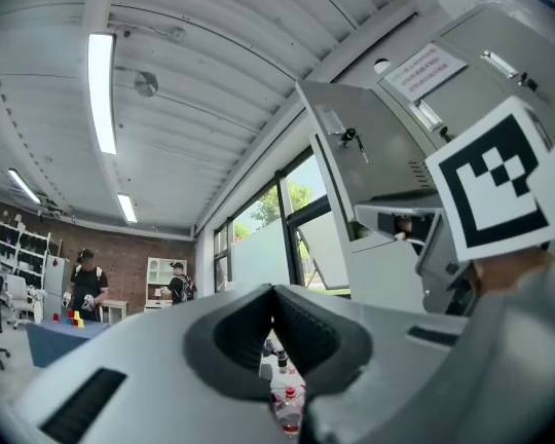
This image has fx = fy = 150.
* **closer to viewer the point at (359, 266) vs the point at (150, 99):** the point at (359, 266)
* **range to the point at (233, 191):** 232.4 centimeters
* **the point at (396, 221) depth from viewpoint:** 11.8 centimeters
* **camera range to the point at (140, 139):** 131.5 centimeters
